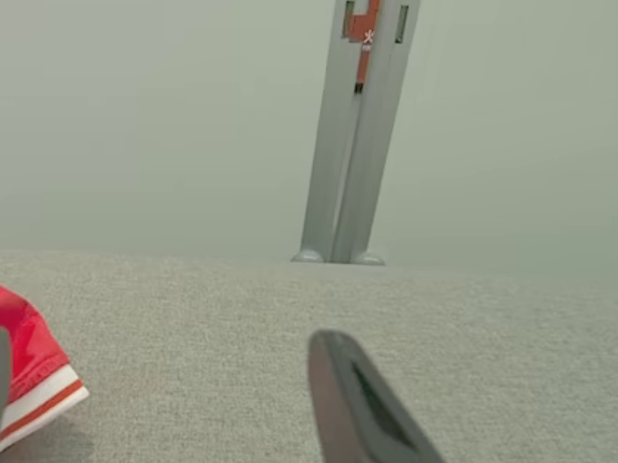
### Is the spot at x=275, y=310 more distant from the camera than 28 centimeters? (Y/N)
Y

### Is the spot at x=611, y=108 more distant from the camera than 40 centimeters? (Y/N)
Y

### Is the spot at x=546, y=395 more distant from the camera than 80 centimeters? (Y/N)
N

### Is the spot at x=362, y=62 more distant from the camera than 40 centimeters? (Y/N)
Y

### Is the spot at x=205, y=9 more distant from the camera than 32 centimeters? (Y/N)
Y

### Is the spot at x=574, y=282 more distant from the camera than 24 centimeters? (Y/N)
Y

